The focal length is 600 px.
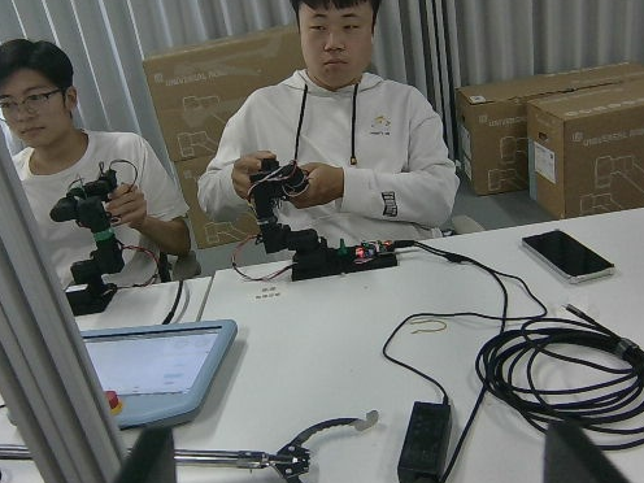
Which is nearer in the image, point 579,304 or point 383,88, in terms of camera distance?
point 579,304

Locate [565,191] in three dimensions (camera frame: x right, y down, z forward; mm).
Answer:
(1043, -215, 2602)

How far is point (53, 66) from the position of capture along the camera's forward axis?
1.355 metres

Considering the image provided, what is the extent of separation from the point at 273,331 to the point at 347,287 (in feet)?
0.539

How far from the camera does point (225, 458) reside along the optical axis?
27.99 inches

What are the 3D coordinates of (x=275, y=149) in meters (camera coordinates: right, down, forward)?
(-0.111, -0.221, 1.448)

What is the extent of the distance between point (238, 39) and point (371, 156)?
154.4 cm

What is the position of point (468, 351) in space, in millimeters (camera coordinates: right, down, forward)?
(206, 155, 862)

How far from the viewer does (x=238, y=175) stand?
1.250m

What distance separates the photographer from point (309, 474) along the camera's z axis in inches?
27.92

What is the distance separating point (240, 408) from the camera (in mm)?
830

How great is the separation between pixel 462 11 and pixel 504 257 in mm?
2371

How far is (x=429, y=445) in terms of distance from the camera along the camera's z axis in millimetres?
682

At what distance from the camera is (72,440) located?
0.455m

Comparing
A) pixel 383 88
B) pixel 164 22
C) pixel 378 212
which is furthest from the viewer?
pixel 164 22

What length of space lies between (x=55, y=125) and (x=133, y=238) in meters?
0.317

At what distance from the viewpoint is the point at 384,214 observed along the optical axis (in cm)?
136.2

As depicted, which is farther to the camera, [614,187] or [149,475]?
[614,187]

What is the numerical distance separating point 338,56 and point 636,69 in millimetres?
2249

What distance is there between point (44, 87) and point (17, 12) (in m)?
2.082

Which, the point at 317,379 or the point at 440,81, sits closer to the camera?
the point at 317,379

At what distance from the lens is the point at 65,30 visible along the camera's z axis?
10.041 feet

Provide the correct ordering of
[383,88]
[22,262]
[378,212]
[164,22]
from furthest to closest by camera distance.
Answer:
[164,22], [383,88], [378,212], [22,262]
